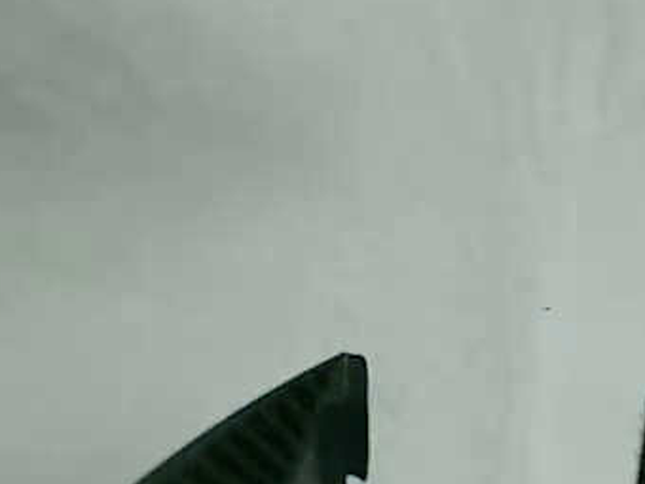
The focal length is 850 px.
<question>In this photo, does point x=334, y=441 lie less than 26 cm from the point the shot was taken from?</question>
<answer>Yes.</answer>
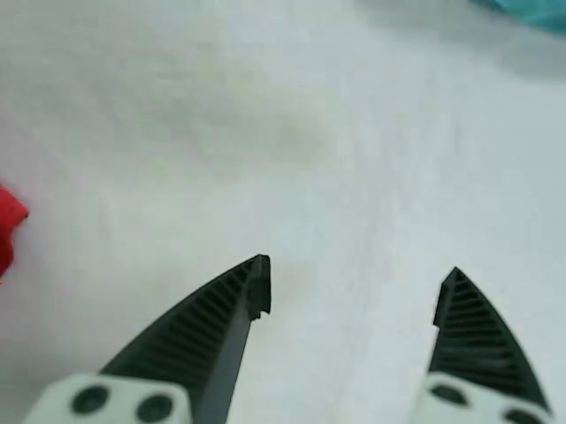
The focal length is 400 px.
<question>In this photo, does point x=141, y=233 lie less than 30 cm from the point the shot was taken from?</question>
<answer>Yes.</answer>
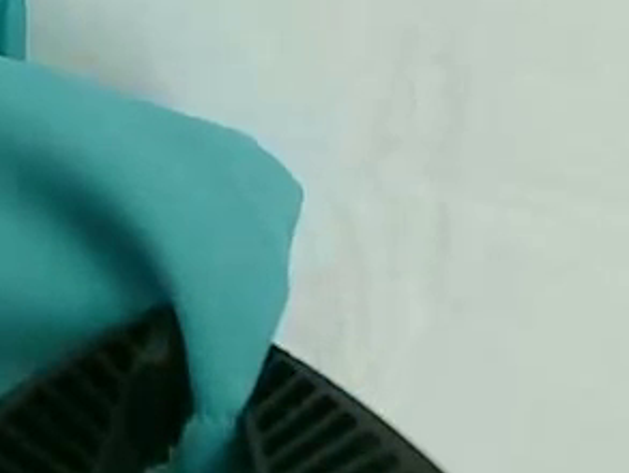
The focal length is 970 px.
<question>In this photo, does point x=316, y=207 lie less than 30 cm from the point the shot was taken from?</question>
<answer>Yes.</answer>
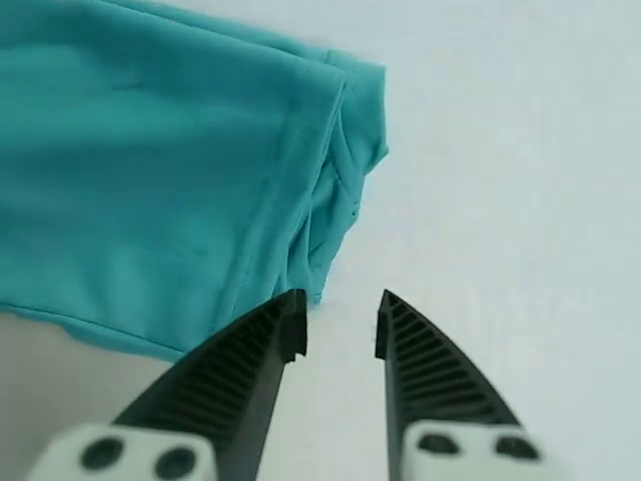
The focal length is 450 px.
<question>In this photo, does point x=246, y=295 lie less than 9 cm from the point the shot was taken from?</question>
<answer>No.</answer>
